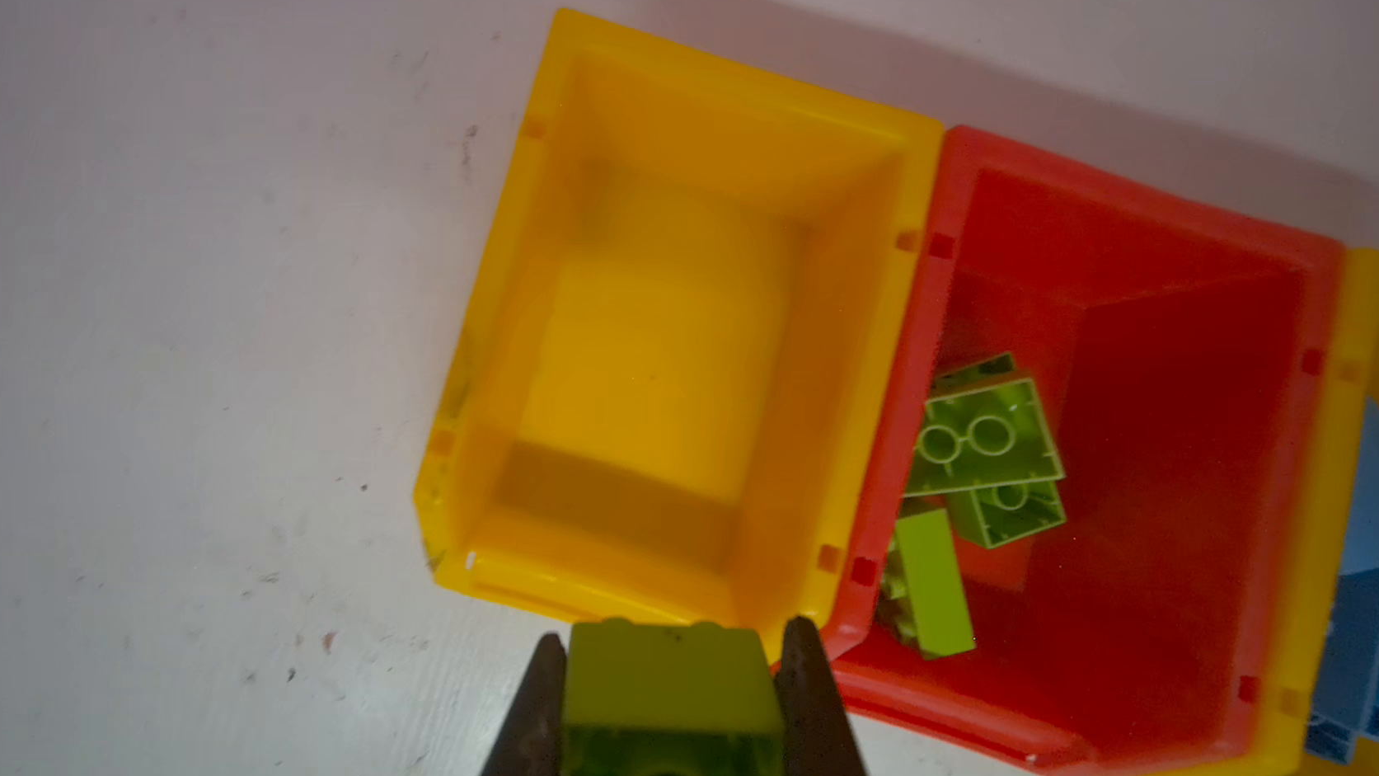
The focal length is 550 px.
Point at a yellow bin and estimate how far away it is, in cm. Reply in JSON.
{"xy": [644, 465], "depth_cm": 23.1}
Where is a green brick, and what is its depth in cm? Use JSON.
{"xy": [671, 761], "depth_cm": 7.5}
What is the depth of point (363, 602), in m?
0.232
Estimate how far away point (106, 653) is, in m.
0.231
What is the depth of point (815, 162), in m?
0.184
